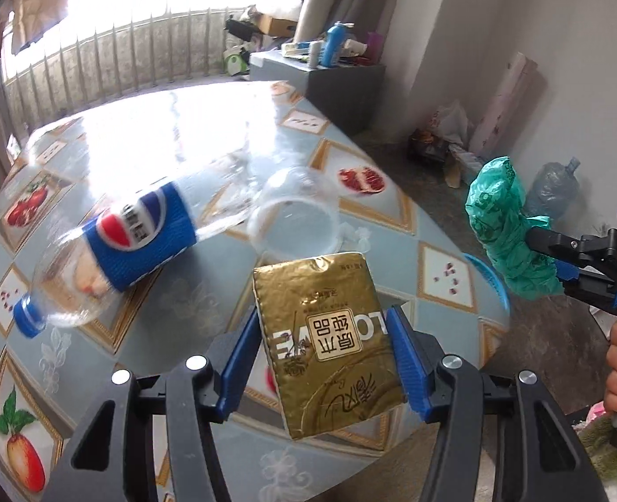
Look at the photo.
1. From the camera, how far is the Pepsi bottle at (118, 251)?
About 0.144 m
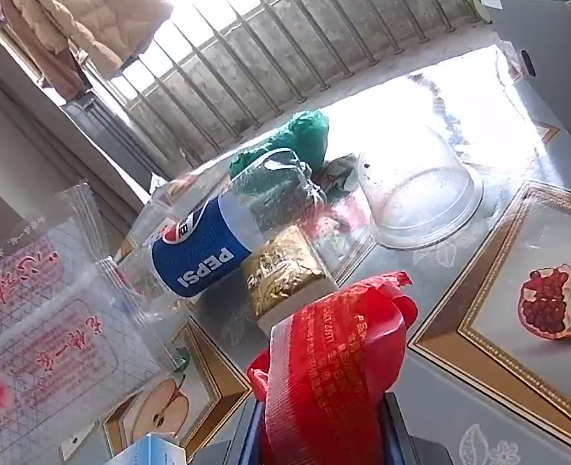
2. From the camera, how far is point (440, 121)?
About 0.359 m
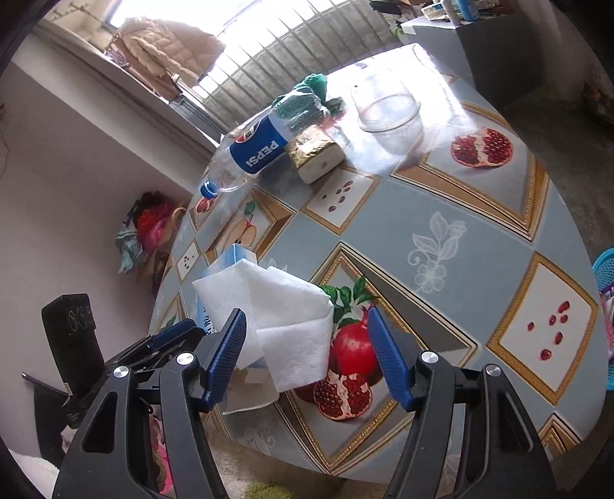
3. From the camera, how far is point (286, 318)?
About 0.160 m
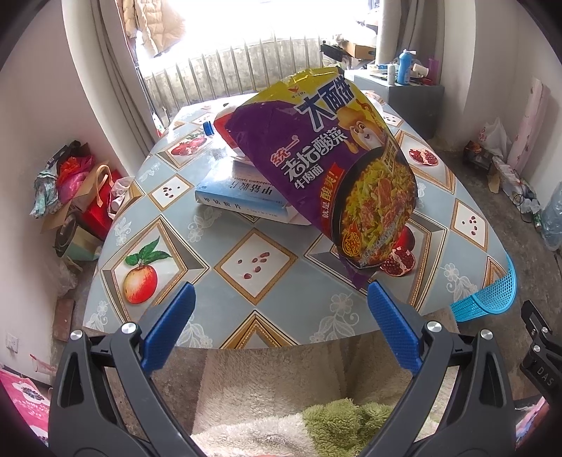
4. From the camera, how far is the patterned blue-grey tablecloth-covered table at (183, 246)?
About 0.251 m
